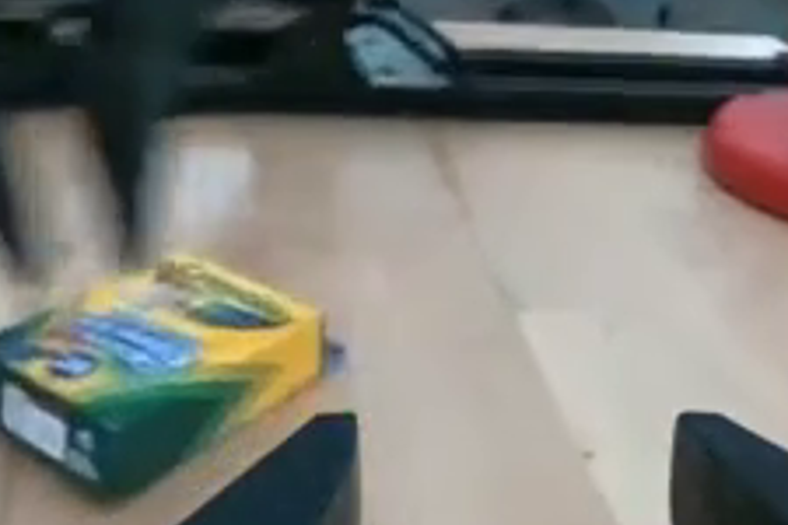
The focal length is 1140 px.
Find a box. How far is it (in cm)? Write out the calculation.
Pixel: (145, 365)
Opposite edges: (9, 438), (301, 301)
Size in pixels = sqrt((301 - 9)**2 + (438 - 301)**2) = 323 px
True size ~ 10.6 cm
Distance from the camera = focal length * true size / size in pixels = 1140 * 10.6 / 323 = 37.4 cm
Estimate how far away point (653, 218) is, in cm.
56.3
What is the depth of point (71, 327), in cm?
37.1
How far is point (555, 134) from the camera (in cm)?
64.7
